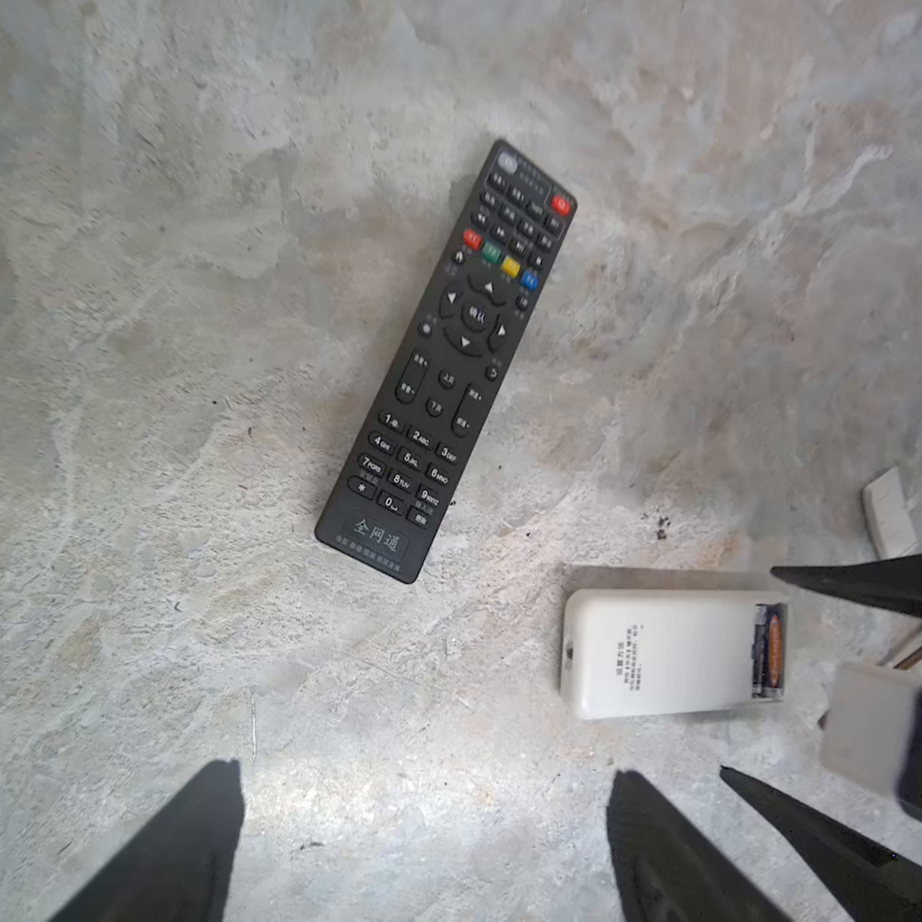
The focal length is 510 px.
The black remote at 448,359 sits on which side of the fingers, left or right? Right
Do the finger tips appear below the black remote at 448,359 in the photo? Yes
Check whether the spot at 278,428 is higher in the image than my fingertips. Yes
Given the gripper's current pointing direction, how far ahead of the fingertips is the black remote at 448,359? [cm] 14.8 cm
